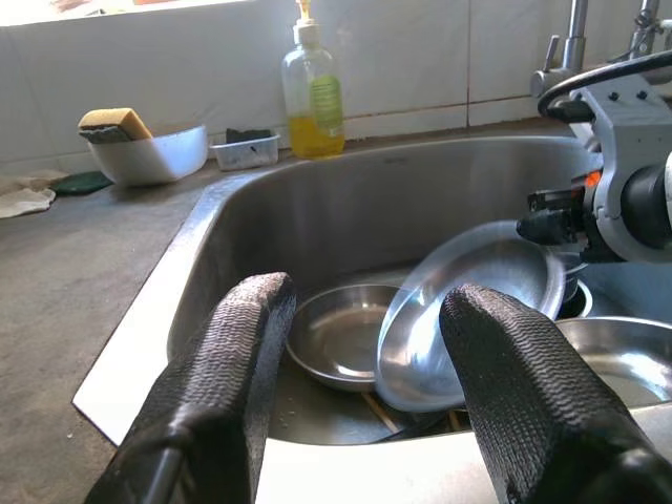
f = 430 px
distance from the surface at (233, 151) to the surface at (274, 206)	8 centimeters
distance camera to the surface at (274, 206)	51 centimeters
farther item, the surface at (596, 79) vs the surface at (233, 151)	the surface at (233, 151)
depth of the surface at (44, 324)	23 centimeters
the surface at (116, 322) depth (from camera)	23 centimeters
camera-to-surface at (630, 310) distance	47 centimeters
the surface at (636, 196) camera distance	23 centimeters
